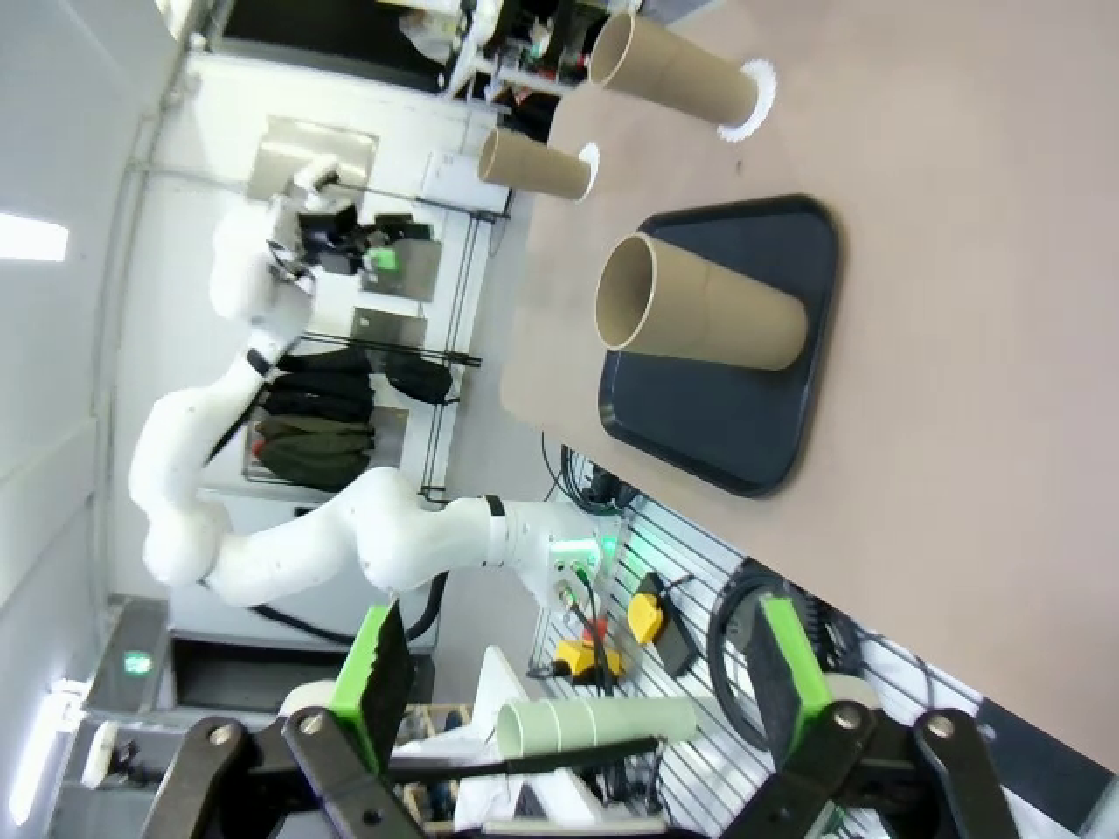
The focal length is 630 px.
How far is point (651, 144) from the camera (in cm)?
74.8
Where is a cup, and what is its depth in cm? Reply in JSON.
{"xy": [514, 161], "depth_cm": 84.5}
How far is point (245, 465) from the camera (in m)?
3.974
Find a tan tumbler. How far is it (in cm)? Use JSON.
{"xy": [667, 301], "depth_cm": 41.4}
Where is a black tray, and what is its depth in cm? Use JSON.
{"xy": [724, 423], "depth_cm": 57.3}
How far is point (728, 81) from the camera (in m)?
0.539
